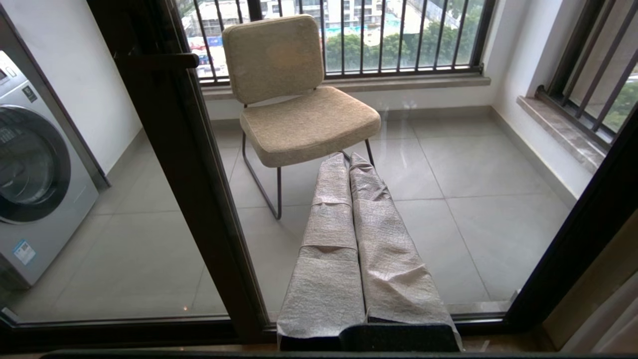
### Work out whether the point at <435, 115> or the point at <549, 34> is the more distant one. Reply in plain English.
Looks like the point at <435, 115>.

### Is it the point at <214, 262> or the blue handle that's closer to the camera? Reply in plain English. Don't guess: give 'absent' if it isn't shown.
absent

